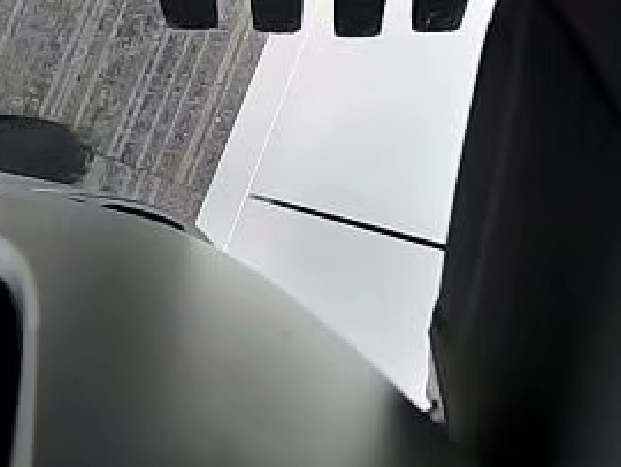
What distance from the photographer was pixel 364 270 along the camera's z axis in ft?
1.384

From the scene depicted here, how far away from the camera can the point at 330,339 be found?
0.259 feet

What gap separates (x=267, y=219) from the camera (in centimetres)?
56.6

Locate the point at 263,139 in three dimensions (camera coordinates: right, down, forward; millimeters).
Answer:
(-43, -88, 626)

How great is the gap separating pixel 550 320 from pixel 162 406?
33 millimetres

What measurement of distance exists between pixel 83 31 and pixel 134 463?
0.602 meters

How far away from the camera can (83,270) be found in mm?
83

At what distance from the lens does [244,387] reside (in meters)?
0.065

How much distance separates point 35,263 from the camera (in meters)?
0.086

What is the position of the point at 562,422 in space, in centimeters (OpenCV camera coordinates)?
(2.0, 1.5, 5.5)

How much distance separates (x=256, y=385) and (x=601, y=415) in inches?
1.16

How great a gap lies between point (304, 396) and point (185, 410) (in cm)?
1.1

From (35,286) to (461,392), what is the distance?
0.159 ft

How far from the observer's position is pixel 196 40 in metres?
0.640

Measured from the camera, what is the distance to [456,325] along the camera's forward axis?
6.9 cm

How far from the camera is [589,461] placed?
0.181 feet

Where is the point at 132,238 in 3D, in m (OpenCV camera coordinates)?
(-0.024, 0.000, 0.095)
